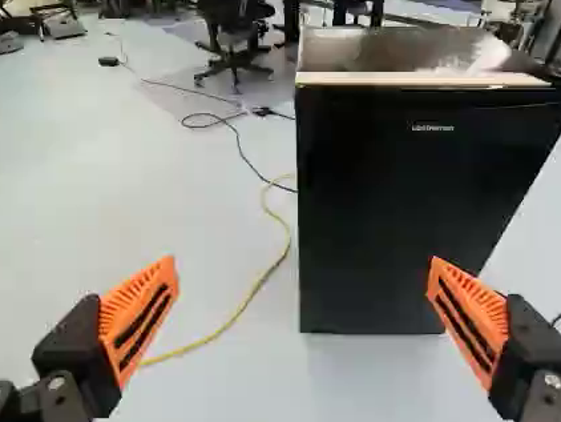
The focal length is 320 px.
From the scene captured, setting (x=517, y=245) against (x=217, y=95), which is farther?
(x=217, y=95)

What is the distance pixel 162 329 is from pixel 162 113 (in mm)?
1616

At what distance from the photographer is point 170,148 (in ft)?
6.148

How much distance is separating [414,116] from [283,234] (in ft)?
2.884

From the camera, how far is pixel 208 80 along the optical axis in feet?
8.701

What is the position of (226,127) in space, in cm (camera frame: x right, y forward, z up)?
(-33.8, 202.5, 53.4)

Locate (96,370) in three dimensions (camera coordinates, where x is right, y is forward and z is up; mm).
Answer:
(-65, 120, -56)

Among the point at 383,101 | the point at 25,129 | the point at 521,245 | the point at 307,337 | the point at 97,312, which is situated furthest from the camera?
the point at 25,129

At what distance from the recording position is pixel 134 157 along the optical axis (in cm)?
181.8

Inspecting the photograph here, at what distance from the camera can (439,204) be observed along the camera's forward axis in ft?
2.042

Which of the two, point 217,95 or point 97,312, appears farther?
point 217,95

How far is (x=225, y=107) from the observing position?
224.9 centimetres

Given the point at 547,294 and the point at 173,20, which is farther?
the point at 173,20

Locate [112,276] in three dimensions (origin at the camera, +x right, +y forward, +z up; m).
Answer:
(-0.613, 1.222, -0.237)

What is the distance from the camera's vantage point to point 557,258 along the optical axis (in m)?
1.198

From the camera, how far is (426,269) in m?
0.766

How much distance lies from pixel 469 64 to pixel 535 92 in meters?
0.135

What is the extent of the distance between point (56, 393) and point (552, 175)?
213.1cm

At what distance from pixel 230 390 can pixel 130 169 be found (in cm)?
127.0

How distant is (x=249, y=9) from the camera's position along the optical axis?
1.957 metres

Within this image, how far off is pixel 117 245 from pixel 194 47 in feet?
9.270

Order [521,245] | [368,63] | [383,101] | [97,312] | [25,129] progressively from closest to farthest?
[97,312] → [383,101] → [368,63] → [521,245] → [25,129]

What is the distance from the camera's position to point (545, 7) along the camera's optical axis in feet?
7.911
